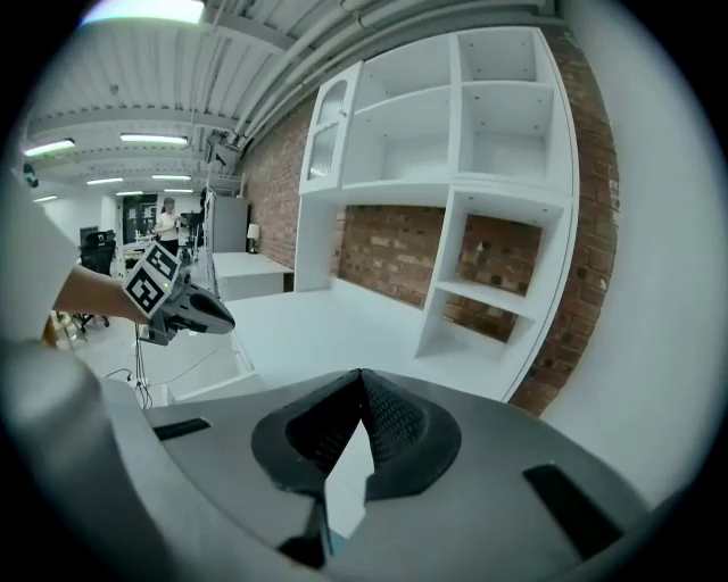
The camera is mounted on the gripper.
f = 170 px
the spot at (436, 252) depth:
28 inches.
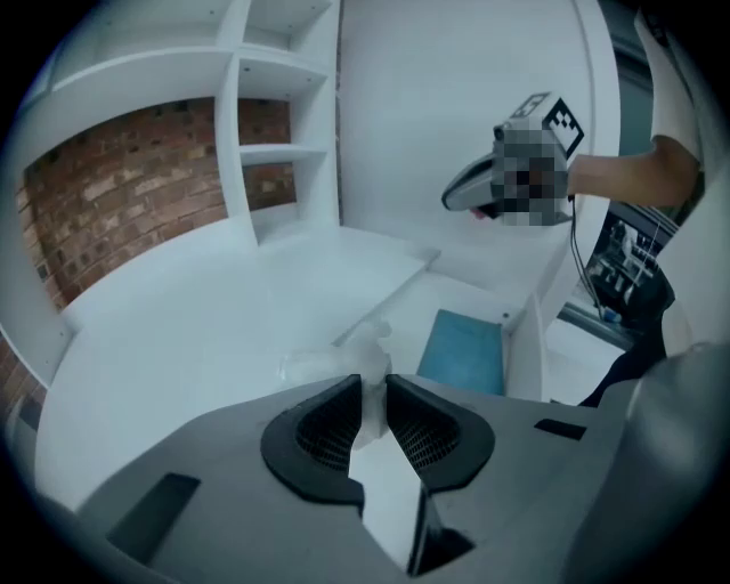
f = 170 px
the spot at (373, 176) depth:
29 inches.
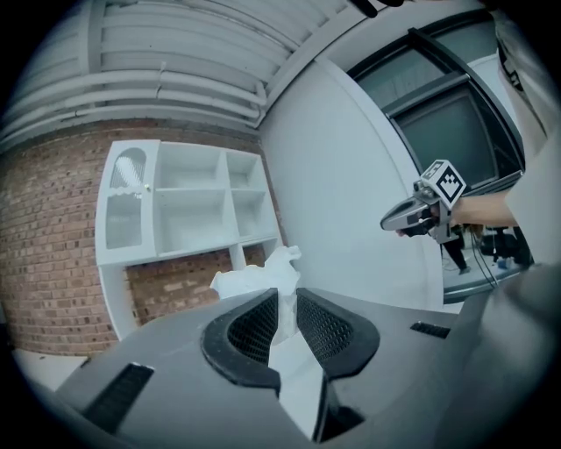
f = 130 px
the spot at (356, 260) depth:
33 inches.
